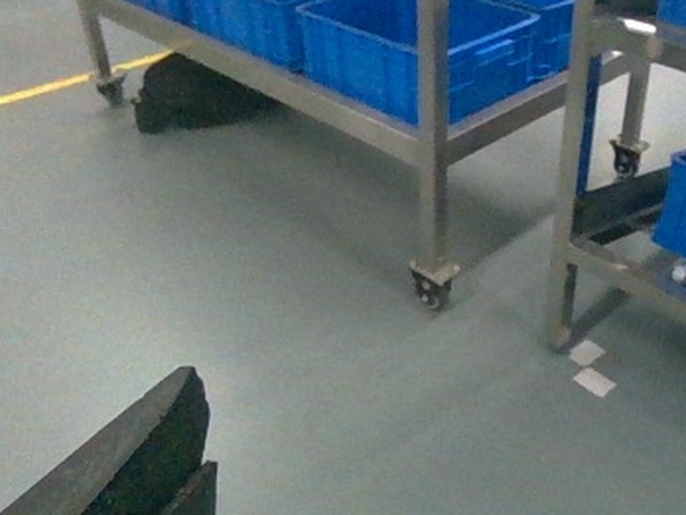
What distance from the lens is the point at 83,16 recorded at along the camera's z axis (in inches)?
97.32

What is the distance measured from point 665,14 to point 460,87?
0.451 meters

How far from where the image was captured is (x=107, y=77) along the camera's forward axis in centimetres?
259.4

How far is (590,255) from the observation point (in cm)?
132.3

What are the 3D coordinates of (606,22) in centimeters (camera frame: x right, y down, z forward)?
(38.2, -34.3, 110.7)

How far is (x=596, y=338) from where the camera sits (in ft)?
5.029

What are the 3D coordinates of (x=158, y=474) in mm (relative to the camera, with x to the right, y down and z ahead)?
(-19, 23, 92)

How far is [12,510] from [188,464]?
2.3 cm

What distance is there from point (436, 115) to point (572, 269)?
36.6cm

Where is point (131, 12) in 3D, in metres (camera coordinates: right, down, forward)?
(-0.560, -0.657, 2.204)

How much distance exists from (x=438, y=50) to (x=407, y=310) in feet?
1.856

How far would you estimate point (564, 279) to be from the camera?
1.396 m

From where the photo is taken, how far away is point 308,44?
1.682 meters

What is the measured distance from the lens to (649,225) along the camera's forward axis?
1450 mm

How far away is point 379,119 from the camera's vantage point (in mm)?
1538

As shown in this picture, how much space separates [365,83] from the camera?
5.186ft
